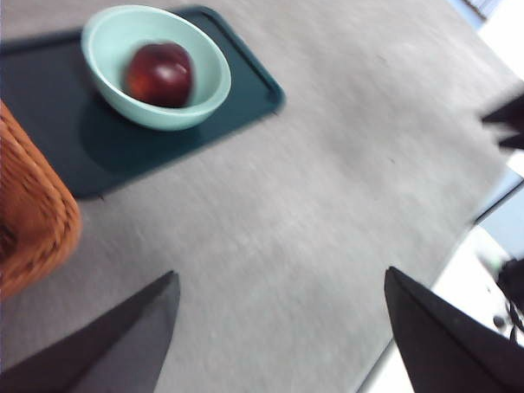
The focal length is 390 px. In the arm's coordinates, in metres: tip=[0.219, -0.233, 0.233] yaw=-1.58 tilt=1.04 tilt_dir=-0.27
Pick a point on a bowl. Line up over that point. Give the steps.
Bowl: pixel (118, 29)
Where the gripper would land: (169, 388)
Gap right in the image ≈ -0.102 m
Gap up in the image ≈ 0.275 m
Image right, in the arm's axes = (cos(yaw), sin(yaw)) = (cos(-1.58), sin(-1.58)) = (-0.009, -1.000)
Image up, in the arm's axes = (-sin(yaw), cos(yaw)) = (1.000, -0.009)
Move = gap right × image right + gap up × image up = -0.102 × (-0.009, -1.000) + 0.275 × (1.000, -0.009) = (0.276, 0.100) m
Target = tip + move = (0.219, -0.233) + (0.276, 0.100) = (0.495, -0.133) m
Length of the move = √(0.276² + 0.100²) = 0.294 m
Lined up already (within 0.02 m)? 0.294 ≥ 0.02, so no
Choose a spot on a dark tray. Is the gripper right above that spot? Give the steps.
Dark tray: pixel (97, 150)
Where the gripper would land: (169, 388)
Gap right in the image ≈ -0.094 m
Gap up in the image ≈ 0.177 m
Image right, in the arm's axes = (cos(yaw), sin(yaw)) = (cos(-1.58), sin(-1.58)) = (-0.009, -1.000)
Image up, in the arm's axes = (-sin(yaw), cos(yaw)) = (1.000, -0.009)
Move = gap right × image right + gap up × image up = -0.094 × (-0.009, -1.000) + 0.177 × (1.000, -0.009) = (0.178, 0.092) m
Target = tip + move = (0.219, -0.233) + (0.178, 0.092) = (0.397, -0.141) m
Length of the move = √(0.178² + 0.092²) = 0.200 m
Lined up (within 0.02 m)? 0.200 ≥ 0.02, so no
